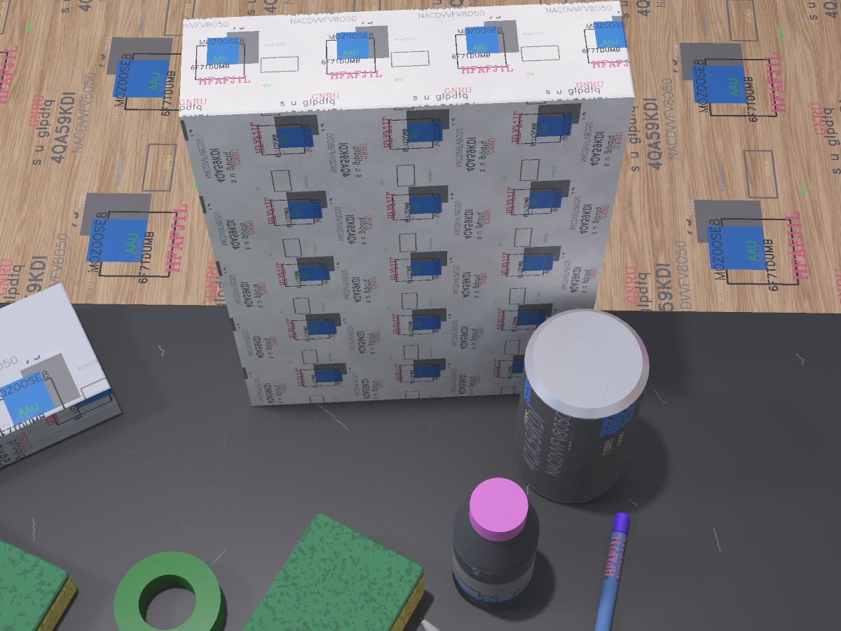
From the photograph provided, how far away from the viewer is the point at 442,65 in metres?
0.637

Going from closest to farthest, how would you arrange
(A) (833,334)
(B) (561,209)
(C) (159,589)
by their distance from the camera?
(B) (561,209) < (C) (159,589) < (A) (833,334)

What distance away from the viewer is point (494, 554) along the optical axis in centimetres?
74.3

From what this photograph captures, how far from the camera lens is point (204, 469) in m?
0.854

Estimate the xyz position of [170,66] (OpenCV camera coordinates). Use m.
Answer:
(-0.362, -0.360, 2.064)

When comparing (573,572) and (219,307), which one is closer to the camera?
(573,572)

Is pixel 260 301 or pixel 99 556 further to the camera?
pixel 99 556

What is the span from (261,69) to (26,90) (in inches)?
59.37

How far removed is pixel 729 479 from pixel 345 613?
0.247 m

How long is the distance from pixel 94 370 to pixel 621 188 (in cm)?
121.6

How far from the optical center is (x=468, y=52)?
640 mm

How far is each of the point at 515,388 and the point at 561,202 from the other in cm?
20.0

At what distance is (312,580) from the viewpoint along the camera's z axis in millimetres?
778

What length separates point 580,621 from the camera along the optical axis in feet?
2.644

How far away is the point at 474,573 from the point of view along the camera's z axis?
766 millimetres

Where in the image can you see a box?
(404, 188)

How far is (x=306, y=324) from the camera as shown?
789 mm

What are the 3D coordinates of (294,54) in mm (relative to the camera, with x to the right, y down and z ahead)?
(-57, -117, 641)
